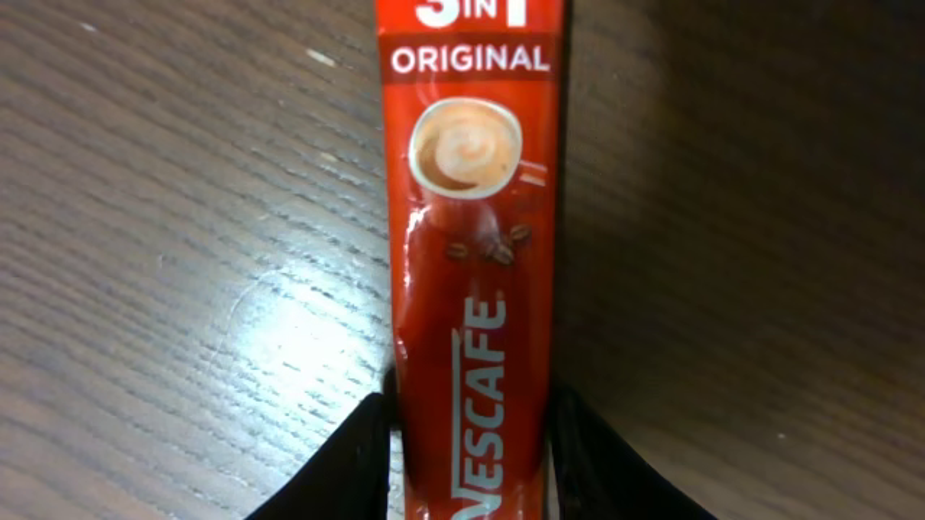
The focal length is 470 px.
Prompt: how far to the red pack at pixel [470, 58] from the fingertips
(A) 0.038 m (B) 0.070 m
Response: (B) 0.070 m

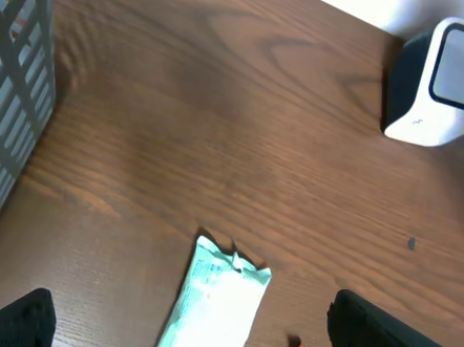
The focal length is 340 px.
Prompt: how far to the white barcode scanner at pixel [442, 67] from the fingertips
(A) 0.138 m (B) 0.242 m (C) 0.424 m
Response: (C) 0.424 m

